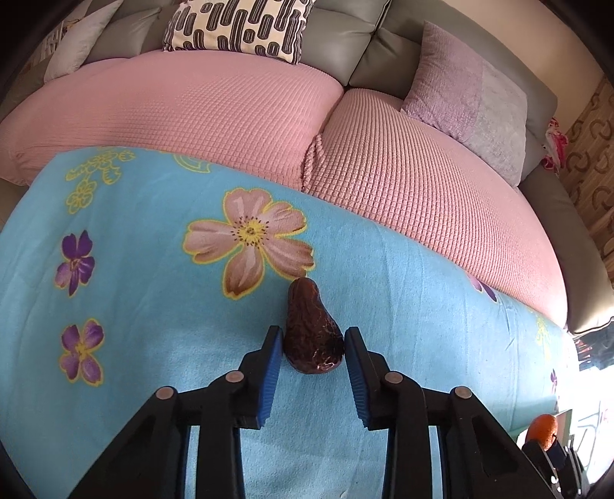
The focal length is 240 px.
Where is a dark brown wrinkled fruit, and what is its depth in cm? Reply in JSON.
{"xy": [307, 307], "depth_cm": 12.5}
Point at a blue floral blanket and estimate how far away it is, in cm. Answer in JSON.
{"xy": [154, 307], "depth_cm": 11.6}
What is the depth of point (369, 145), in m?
0.288
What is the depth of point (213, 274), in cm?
13.7
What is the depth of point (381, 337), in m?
0.152
